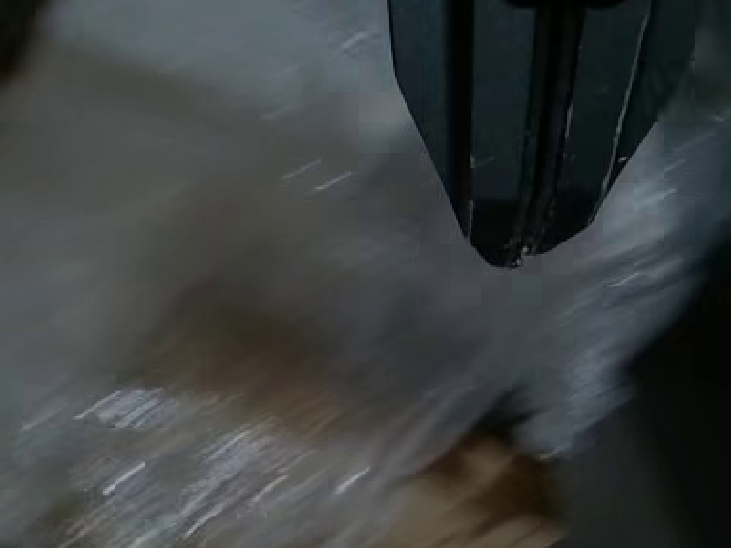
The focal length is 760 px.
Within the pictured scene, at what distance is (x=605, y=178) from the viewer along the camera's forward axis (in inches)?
3.46

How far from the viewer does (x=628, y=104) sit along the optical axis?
0.253 feet

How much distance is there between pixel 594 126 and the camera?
0.079m

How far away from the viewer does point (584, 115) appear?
0.078 m

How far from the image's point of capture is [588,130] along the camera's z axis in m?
0.080

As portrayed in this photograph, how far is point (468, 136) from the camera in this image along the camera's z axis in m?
0.083

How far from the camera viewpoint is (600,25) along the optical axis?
7.1cm

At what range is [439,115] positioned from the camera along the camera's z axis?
3.21 inches

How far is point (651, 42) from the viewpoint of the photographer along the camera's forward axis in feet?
0.235
